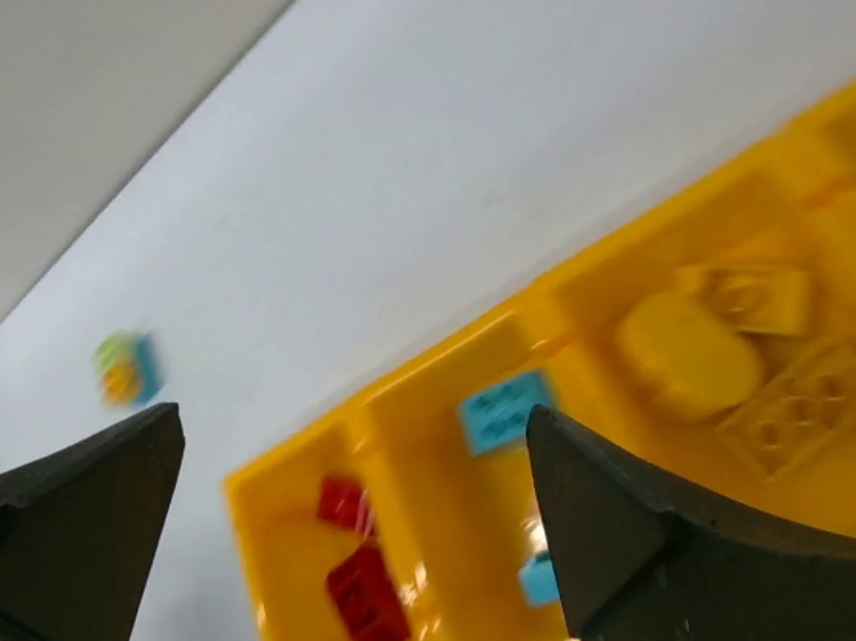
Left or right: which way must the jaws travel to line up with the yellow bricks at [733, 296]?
right
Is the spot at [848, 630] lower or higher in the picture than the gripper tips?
lower
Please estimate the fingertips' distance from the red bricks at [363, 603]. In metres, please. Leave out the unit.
0.259
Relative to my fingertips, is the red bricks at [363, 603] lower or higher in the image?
lower
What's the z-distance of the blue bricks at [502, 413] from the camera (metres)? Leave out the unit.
0.335
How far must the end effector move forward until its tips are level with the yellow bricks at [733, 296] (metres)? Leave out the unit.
0.125
